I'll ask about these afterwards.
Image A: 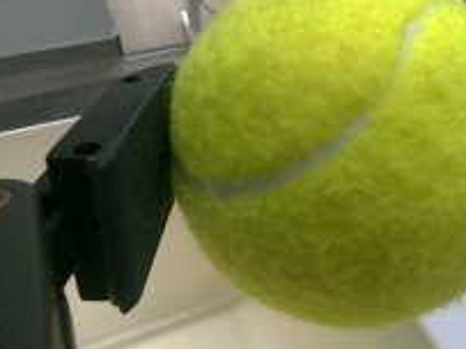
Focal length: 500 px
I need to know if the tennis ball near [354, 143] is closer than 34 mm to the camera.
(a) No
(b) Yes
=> (a)
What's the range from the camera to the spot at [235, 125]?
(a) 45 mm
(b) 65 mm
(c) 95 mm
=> (b)
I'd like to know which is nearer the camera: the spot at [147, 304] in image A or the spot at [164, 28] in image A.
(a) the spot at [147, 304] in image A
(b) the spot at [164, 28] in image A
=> (a)
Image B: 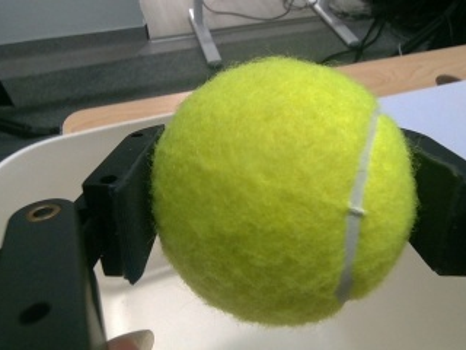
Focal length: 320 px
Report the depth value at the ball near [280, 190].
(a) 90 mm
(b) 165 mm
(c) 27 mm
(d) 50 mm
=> (d)
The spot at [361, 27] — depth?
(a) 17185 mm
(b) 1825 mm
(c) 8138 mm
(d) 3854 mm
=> (b)
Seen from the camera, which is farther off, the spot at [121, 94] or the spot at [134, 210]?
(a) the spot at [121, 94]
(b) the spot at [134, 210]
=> (a)
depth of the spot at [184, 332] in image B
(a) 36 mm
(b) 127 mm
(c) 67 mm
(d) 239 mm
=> (d)
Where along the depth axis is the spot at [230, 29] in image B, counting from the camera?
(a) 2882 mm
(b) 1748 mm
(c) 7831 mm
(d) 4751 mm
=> (b)
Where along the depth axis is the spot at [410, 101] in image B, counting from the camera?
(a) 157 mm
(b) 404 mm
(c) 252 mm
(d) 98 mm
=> (b)
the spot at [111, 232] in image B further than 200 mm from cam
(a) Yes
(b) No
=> (b)
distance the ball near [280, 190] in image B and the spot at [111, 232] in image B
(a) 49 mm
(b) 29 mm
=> (a)
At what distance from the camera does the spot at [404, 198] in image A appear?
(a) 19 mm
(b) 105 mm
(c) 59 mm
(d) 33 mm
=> (c)
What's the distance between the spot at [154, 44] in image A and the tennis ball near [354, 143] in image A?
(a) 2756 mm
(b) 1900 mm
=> (b)
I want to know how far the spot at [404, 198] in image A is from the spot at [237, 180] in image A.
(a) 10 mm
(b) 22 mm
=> (b)
